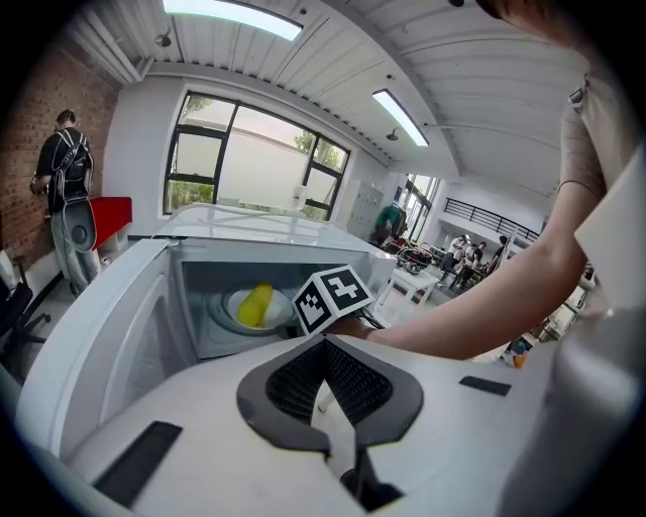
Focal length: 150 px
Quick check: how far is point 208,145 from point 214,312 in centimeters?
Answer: 315 centimeters
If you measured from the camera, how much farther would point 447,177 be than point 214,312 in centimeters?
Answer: 222 centimeters
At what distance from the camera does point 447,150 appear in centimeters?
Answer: 184 centimeters
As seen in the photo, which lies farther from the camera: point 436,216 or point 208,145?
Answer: point 436,216
